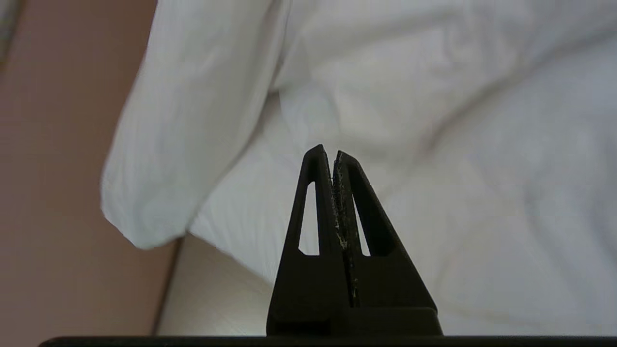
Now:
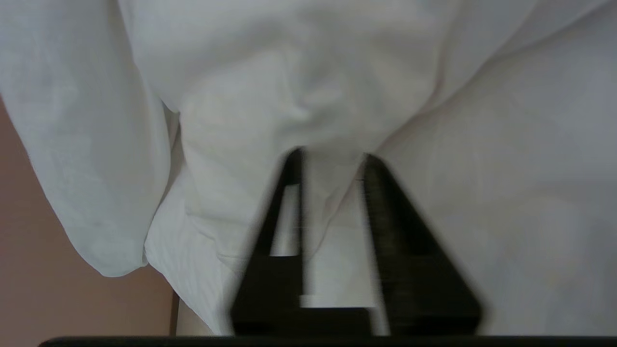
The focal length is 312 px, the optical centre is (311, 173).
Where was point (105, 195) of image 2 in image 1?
[188, 149]
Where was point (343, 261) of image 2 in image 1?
[408, 188]
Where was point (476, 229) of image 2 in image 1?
[508, 156]
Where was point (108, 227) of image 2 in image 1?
[172, 182]
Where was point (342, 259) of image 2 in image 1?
[408, 187]
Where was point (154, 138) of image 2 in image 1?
[246, 105]
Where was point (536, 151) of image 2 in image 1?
[550, 105]
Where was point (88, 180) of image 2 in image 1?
[182, 133]
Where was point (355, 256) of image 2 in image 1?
[419, 183]
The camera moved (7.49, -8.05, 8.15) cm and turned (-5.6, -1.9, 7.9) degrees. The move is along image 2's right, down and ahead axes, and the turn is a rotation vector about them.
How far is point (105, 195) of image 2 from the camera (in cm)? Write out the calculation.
In image 1: (188, 149)
Lens distortion: small
With the camera's turn undone = (188, 149) rotated by (5.6, 1.9, -7.9) degrees = (194, 135)
Shift in x = 194 - 105 = 89 px
Pixels from centre = 194 - 311 = -117 px
Depth = (focal length * move right - pixels from centre * move ahead) / shift = (312 * 7.49 - (-117) * 8.15) / 89 = (2336.88 - (-953.55)) / 89 = 3290.43 / 89 = 37.0 cm
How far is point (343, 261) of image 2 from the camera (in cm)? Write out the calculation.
In image 1: (408, 188)
Lens distortion: small
With the camera's turn undone = (408, 188) rotated by (5.6, 1.9, -7.9) degrees = (419, 143)
Shift in y = 143 - 261 = -118 px
Pixels from centre = 143 - 173 = -30 px
Depth = (focal length * move down - pixels from centre * move ahead) / shift = (312 * (-8.05) - (-30) * 8.15) / (-118) = (-2511.6 - (-244.5)) / (-118) = -2267.1 / (-118) = 19.2 cm
